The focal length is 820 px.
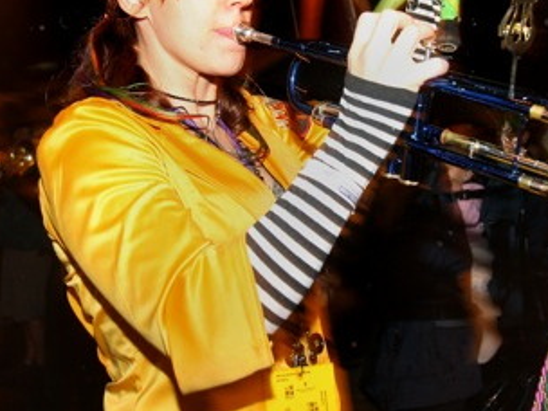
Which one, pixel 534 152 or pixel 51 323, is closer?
pixel 534 152

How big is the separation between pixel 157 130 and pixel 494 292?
122 inches

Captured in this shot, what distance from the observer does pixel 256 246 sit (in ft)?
5.27

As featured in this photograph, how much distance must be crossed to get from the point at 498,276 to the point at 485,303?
338 millimetres

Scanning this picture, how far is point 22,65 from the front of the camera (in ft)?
30.4

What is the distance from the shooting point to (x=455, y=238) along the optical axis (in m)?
4.23

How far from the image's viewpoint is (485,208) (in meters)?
4.50

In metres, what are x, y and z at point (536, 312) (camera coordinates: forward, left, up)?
(4.91, -1.57, -0.64)

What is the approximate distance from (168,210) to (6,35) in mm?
8227

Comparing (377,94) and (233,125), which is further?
(233,125)

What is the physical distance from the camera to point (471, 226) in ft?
14.6

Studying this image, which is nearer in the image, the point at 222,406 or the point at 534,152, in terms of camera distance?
the point at 222,406

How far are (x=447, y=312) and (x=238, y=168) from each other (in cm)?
228

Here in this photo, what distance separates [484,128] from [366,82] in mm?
2341

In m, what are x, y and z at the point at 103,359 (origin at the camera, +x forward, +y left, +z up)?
(2.06, 0.41, -0.37)

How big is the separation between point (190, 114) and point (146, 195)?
1.69 ft

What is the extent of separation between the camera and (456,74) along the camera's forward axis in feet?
6.97

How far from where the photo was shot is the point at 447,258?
13.7 ft

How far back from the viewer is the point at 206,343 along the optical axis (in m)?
1.59

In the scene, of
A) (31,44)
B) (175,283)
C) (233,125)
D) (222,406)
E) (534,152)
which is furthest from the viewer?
(31,44)

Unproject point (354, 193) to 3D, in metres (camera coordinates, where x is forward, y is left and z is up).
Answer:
(1.58, -0.15, 0.02)

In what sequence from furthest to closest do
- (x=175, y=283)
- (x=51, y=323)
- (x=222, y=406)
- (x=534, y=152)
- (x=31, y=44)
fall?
(x=31, y=44) → (x=51, y=323) → (x=534, y=152) → (x=222, y=406) → (x=175, y=283)

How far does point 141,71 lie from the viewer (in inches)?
85.8
